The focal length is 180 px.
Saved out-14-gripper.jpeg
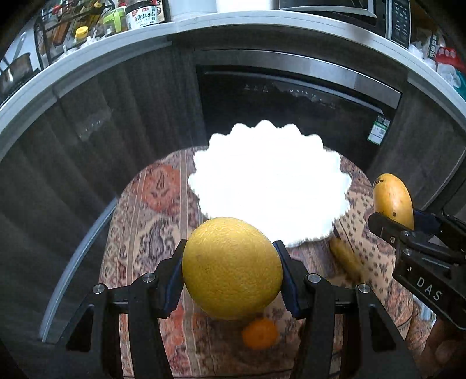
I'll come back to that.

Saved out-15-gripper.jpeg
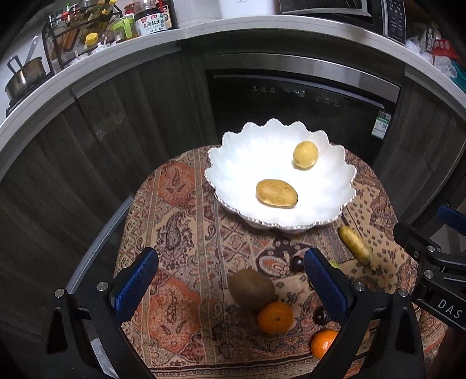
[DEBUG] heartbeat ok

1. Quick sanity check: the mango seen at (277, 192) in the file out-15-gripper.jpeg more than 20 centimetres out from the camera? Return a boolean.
true
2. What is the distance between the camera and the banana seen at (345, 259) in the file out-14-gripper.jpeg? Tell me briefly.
That's 22.9 centimetres.
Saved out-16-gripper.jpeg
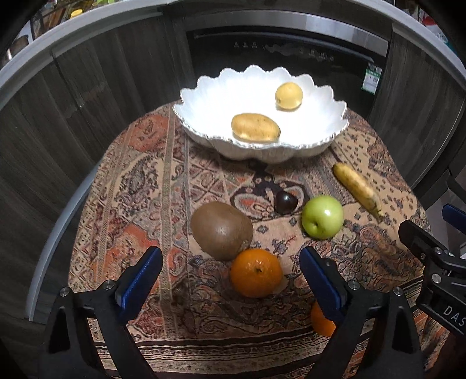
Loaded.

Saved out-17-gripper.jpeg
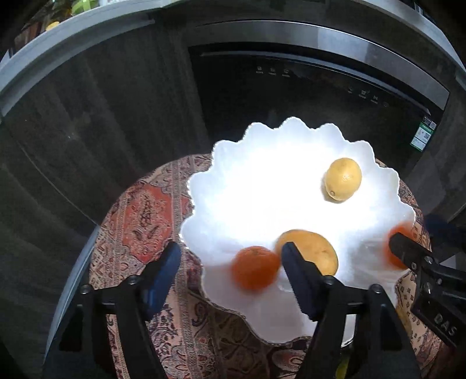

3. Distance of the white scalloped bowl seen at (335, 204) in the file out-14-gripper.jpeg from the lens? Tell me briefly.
26.6 centimetres.
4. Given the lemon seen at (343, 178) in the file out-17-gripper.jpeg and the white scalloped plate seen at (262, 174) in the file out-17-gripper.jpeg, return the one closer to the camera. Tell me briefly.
I'd say the lemon.
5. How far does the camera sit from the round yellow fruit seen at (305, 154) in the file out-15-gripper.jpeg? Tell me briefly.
Around 33.8 centimetres.
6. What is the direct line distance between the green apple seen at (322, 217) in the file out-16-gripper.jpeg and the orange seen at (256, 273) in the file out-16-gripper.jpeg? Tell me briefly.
The distance is about 8.5 centimetres.
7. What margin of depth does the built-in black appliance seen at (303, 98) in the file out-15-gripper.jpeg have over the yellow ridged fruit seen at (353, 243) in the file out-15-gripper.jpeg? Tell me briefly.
About 18.3 centimetres.
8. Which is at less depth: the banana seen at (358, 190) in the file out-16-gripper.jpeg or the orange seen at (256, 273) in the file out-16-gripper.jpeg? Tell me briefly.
The orange is the nearer one.
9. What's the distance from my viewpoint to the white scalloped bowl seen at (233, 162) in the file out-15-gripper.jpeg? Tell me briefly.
Depth: 37.1 centimetres.
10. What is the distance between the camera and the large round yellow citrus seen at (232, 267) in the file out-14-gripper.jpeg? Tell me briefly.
It's 7.5 centimetres away.
